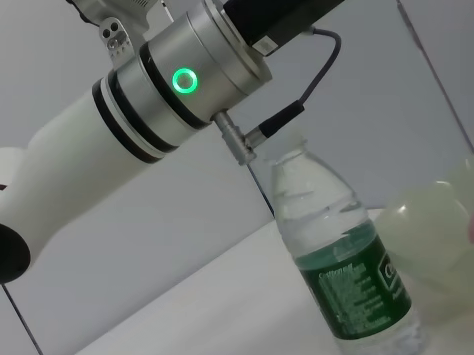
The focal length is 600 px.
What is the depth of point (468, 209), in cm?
53.0
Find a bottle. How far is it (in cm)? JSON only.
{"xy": [333, 242], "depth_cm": 39.8}
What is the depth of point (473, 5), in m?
0.530
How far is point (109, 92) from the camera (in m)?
0.346
